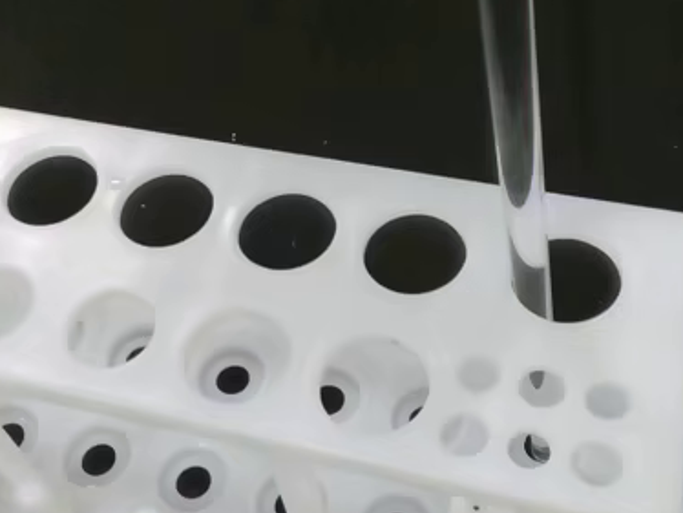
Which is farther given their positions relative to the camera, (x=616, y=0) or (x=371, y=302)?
(x=616, y=0)

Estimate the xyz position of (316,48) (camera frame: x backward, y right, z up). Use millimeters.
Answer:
(-390, -9, 72)

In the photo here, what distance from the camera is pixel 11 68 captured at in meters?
0.399

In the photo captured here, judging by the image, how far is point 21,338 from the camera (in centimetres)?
23.1

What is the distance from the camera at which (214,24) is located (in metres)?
0.401

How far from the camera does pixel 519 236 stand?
21.2 centimetres

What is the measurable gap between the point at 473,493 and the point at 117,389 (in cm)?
7.3

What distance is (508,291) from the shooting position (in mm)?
225

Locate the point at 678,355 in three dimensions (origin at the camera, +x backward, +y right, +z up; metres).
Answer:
(-0.214, 0.064, -0.019)

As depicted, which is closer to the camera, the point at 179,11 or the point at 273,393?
the point at 273,393

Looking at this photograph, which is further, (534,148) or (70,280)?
(70,280)

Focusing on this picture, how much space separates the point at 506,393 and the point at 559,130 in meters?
0.164

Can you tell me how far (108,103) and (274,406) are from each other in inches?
7.87

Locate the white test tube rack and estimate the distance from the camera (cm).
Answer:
(210, 404), 21.8 cm

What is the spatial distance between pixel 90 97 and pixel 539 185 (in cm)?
22.7

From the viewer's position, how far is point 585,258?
0.770 feet

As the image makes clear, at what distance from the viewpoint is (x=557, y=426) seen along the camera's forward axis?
20.9 cm

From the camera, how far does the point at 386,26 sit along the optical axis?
39.2 cm

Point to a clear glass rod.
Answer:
[508, 94]
